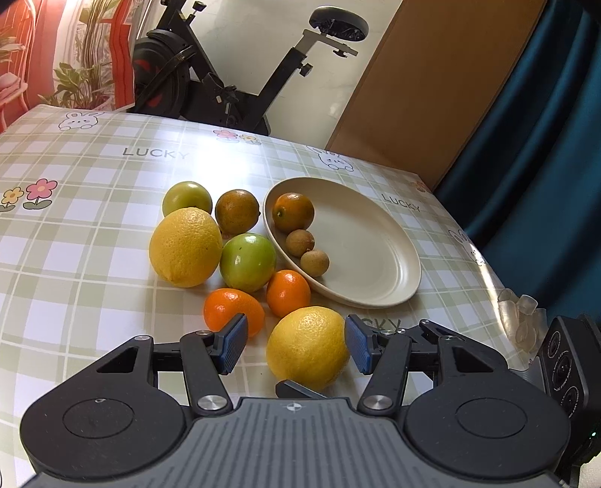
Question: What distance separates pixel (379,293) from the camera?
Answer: 27.9 cm

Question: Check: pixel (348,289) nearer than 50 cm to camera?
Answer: yes

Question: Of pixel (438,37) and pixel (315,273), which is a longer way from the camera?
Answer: pixel (438,37)

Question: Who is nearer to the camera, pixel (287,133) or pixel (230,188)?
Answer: pixel (230,188)

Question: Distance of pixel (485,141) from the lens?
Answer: 52.7 cm

